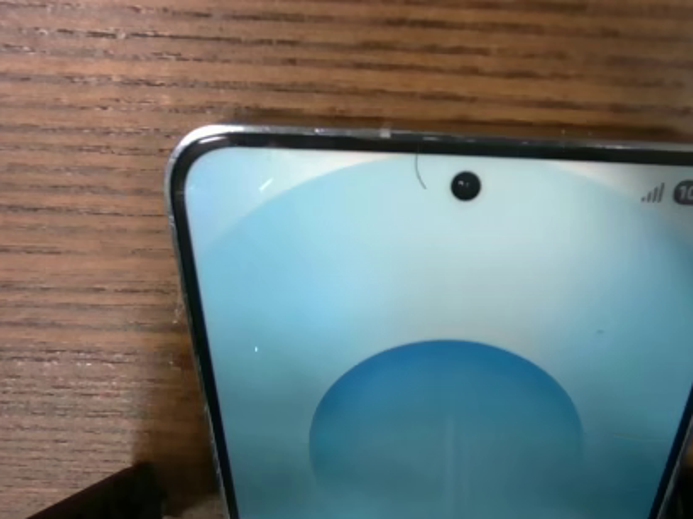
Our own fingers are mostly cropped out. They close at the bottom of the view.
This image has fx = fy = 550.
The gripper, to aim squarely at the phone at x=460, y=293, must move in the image up.
